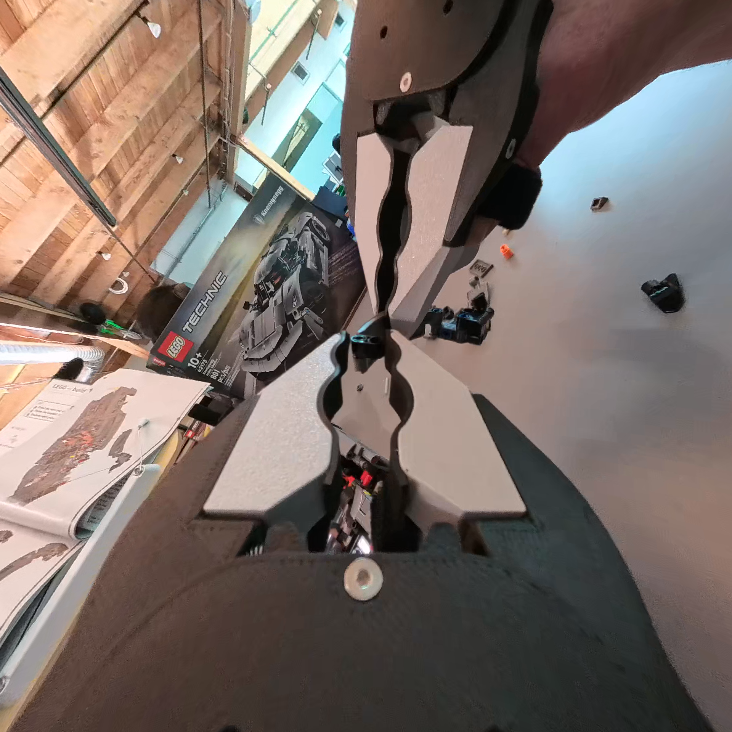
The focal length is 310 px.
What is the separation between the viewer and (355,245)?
24.92 inches

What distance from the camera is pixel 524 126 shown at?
0.10 metres

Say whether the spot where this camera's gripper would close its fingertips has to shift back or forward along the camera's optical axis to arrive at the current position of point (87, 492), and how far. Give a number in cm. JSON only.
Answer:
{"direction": "forward", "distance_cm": 19.6}

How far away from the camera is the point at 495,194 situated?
0.13m

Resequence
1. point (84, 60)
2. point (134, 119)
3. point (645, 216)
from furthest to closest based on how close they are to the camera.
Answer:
point (134, 119) → point (84, 60) → point (645, 216)

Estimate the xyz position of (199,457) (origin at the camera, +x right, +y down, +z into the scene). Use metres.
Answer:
(-0.040, 0.022, 0.074)

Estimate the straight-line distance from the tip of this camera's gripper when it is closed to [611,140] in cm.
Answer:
29.7

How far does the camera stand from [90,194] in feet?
11.26

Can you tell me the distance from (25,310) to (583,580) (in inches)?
205.57

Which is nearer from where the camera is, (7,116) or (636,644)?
(636,644)

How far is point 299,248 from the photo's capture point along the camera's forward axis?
0.58 metres

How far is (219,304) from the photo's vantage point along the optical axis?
53.5 centimetres

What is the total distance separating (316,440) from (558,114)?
15.6 centimetres

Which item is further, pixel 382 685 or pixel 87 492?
pixel 87 492

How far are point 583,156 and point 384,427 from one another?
1.031 ft

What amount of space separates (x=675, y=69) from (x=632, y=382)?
0.14 metres

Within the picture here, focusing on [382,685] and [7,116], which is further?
[7,116]

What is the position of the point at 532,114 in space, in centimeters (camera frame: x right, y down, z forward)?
(5.7, -8.6, 10.5)

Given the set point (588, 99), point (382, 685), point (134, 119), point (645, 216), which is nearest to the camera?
point (382, 685)

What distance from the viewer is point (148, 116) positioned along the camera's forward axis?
432.9 centimetres

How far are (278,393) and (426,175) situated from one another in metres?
0.10

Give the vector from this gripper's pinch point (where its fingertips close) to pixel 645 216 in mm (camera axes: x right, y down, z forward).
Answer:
(182, -82, 48)

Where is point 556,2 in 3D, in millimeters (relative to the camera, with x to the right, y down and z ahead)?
(68, -129, 109)

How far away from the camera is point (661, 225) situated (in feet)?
0.62

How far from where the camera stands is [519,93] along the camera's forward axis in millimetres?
97

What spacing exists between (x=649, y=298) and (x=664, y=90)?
0.681 feet

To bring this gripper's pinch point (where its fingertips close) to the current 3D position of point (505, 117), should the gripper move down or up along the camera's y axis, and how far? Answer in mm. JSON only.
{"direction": "up", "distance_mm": 66}
